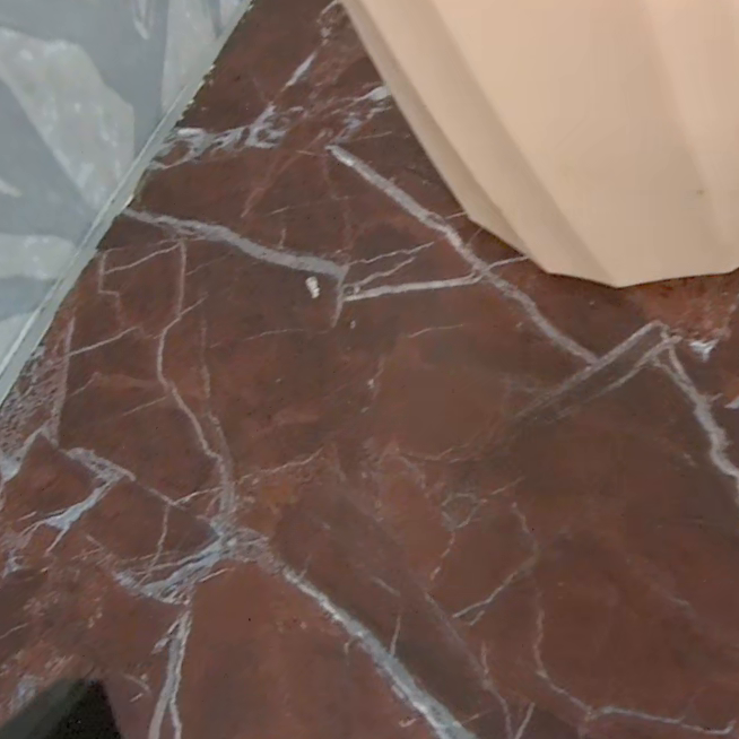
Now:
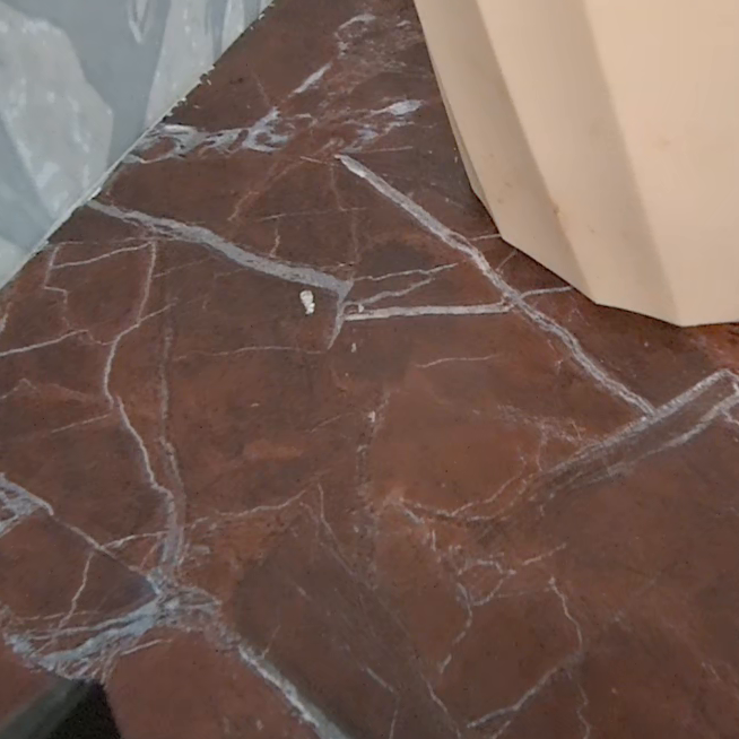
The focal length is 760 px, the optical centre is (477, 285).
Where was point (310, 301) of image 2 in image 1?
[314, 286]
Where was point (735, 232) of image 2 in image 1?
[640, 224]
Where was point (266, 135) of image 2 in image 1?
[265, 131]
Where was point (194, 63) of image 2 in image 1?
[198, 47]
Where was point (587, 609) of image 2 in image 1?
[540, 525]
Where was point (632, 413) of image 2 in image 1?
[578, 364]
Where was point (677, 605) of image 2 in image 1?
[609, 517]
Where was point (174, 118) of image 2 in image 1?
[186, 121]
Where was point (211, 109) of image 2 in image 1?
[216, 109]
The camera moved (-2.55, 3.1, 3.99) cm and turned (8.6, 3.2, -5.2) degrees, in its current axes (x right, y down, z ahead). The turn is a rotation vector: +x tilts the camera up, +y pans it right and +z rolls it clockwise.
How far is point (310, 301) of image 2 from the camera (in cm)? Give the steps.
In image 1: (314, 286)
Lens distortion: small
Corrected for the turn = (314, 286) rotated by (-8.6, -3.2, 5.2) degrees = (262, 384)
Shift in y = 384 - 301 = 83 px
Pixels from centre = 384 - 285 = 99 px
Depth = (focal length * move down - pixels from centre * move ahead) / shift = (760 * 3.1 - 99 * 3.99) / 83 = (2356 - 395.01) / 83 = 1960.99 / 83 = 23.6 cm
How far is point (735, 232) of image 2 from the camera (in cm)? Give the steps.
In image 1: (640, 224)
Lens distortion: small
Corrected for the turn = (640, 224) rotated by (-8.6, -3.2, 5.2) degrees = (596, 351)
Shift in x = 596 - 735 = -139 px
Pixels from centre = 596 - 477 = 119 px
Depth = (focal length * move right - pixels from centre * move ahead) / shift = (760 * (-2.55) - 119 * 3.99) / (-139) = (-1938 - 474.81) / (-139) = -2412.81 / (-139) = 17.4 cm
